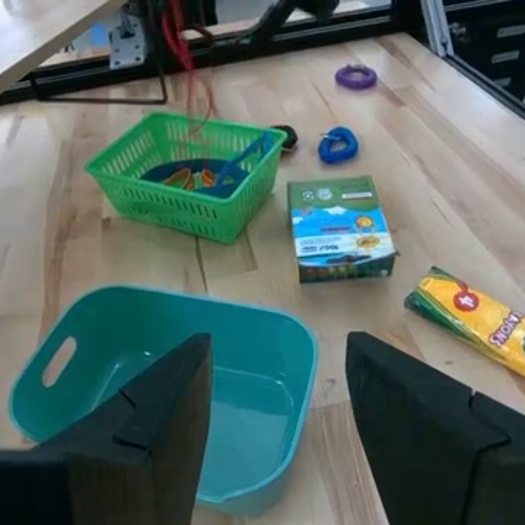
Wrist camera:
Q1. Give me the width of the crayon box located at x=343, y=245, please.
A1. approx. 0.072m

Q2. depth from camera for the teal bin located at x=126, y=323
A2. approx. 0.308m

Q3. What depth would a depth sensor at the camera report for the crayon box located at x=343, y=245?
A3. approx. 0.349m

